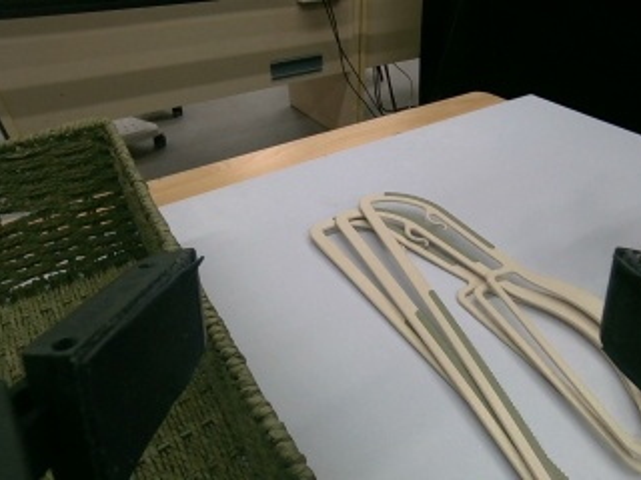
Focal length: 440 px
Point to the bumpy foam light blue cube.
Bumpy foam light blue cube not found
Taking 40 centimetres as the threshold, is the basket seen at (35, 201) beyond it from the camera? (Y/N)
N
